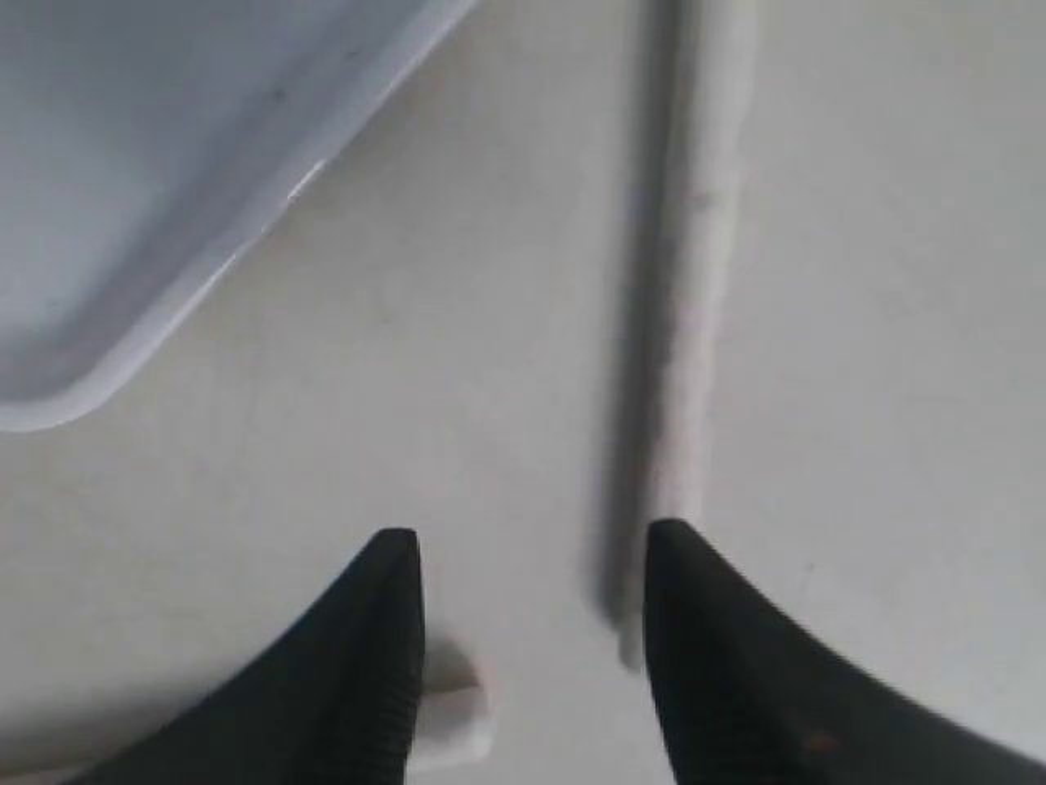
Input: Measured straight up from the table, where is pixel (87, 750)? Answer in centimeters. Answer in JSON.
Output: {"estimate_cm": 0.0}
